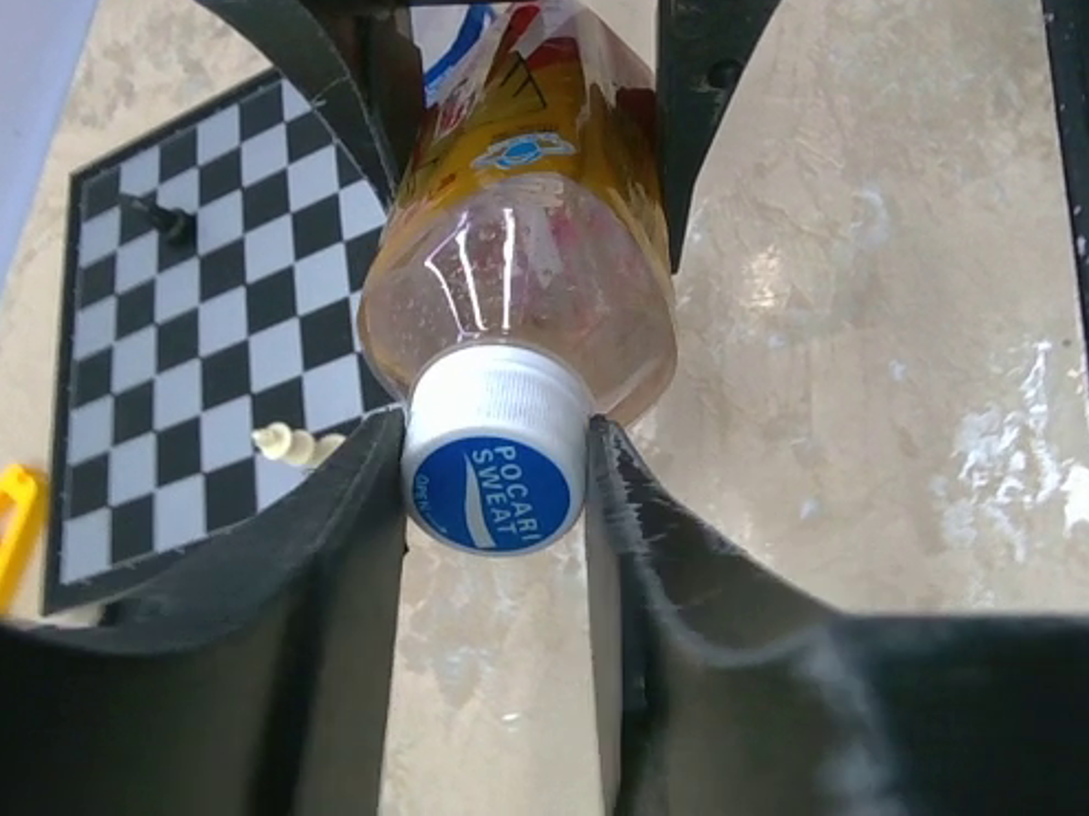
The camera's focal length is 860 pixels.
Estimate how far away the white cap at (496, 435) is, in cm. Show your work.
True size ≈ 3.4 cm
Edge pixels: (486, 553), (504, 345)
Size in pixels = √((504 - 486)² + (553 - 345)²) = 209 px
Distance = focal length × true size / size in pixels = 860 × 3.4 / 209 = 14.0 cm
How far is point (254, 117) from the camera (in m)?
0.56
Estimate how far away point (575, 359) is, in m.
0.15
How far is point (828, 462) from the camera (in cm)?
36.5
